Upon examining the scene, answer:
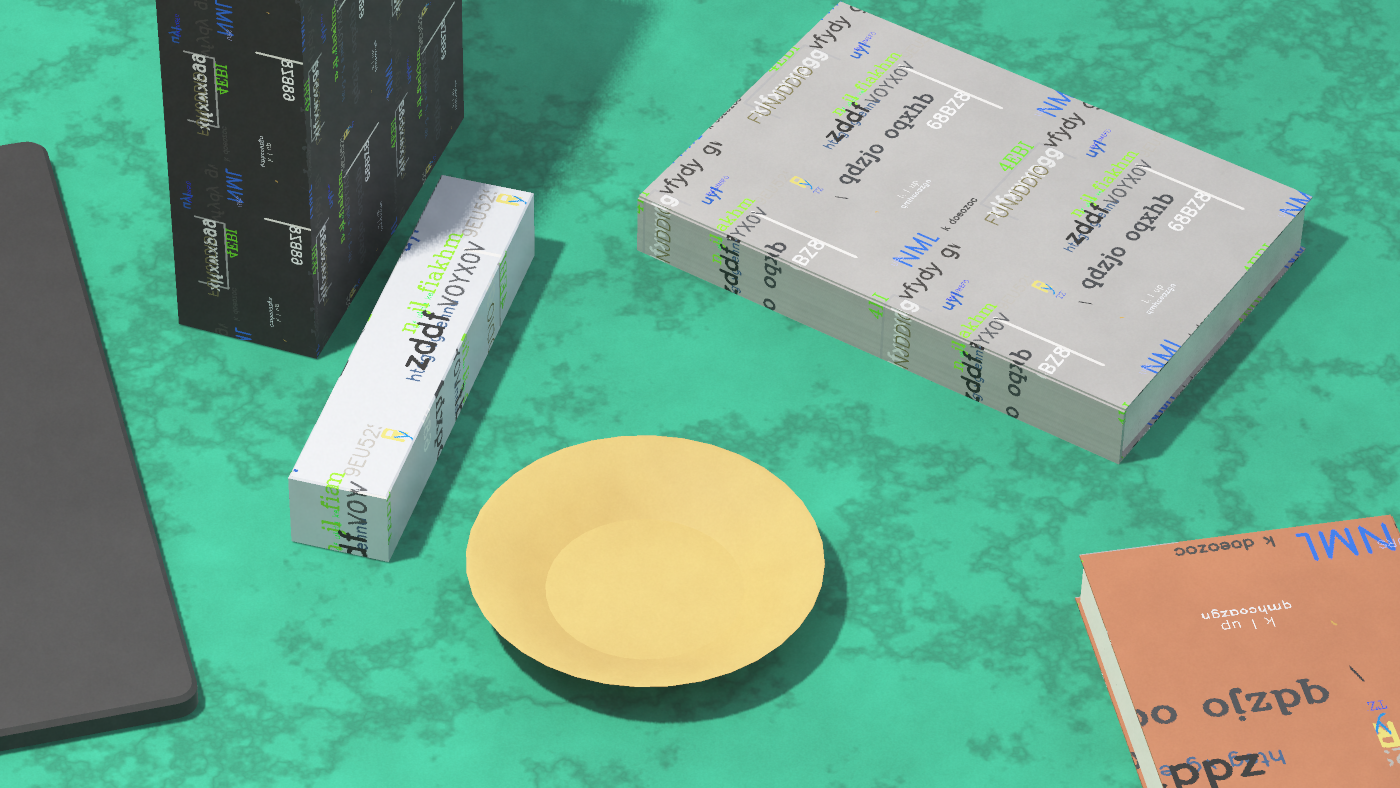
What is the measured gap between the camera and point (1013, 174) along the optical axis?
6.994 feet

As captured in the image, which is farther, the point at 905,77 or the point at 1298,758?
the point at 905,77

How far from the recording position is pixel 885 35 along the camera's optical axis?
7.218 feet

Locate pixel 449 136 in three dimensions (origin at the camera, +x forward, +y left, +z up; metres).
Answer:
(2.185, 0.110, 0.113)

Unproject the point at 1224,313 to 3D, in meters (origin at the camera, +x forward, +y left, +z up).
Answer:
(2.091, -0.220, 0.034)

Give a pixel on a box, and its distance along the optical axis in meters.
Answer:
(412, 369), 2.025 meters

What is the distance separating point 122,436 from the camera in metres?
2.028

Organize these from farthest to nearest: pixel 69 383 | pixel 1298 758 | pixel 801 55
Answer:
pixel 801 55 > pixel 69 383 > pixel 1298 758

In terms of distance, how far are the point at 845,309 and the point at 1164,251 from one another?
137mm

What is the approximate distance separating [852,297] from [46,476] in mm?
341

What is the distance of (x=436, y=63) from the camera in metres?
2.142

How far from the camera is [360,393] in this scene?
2014mm

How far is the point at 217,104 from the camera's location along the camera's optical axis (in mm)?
2005

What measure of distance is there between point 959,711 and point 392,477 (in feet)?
0.799

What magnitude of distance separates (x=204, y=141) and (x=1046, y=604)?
38.8cm

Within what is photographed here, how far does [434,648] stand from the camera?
6.429 feet

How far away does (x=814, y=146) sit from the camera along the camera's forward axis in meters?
2.143

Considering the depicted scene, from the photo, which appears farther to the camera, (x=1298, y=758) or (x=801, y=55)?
(x=801, y=55)
